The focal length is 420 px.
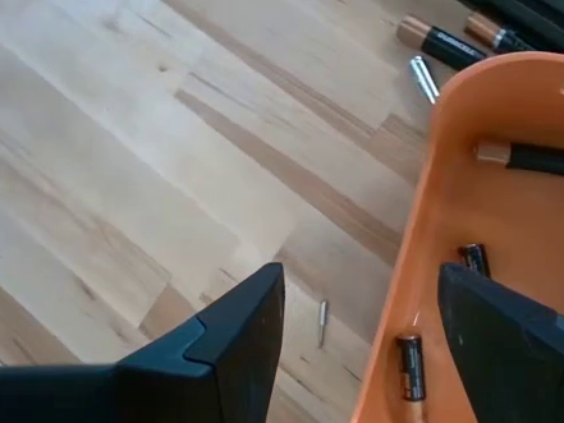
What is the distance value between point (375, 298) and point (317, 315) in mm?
35

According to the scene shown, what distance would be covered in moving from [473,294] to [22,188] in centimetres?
30.8

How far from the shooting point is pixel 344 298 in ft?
0.786

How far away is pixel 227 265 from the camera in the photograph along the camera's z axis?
0.852 ft

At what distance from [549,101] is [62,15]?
0.299m

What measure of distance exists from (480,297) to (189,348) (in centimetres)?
5.5

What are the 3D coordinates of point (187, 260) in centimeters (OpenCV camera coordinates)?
(-5.8, 3.0, 26.7)

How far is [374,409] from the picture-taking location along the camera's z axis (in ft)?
0.700

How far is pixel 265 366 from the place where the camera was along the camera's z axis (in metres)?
0.085

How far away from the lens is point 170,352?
0.208 feet

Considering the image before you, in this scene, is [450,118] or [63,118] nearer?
[450,118]

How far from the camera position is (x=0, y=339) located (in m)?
0.308

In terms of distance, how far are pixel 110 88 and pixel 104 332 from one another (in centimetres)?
15.9

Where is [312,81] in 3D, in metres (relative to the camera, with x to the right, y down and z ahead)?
(0.018, -0.076, 0.242)

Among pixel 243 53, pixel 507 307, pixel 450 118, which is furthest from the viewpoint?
pixel 243 53

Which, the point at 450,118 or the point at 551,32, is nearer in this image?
the point at 450,118

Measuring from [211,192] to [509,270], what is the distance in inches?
6.97

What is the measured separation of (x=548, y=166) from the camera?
19.5cm

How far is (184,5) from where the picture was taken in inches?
10.41

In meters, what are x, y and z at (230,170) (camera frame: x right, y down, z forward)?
(-0.030, -0.025, 0.258)

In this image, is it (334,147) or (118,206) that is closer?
(334,147)

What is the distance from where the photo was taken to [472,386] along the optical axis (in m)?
0.083

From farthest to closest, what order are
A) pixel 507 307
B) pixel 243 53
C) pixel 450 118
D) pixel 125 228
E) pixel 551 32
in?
pixel 125 228 → pixel 243 53 → pixel 551 32 → pixel 450 118 → pixel 507 307
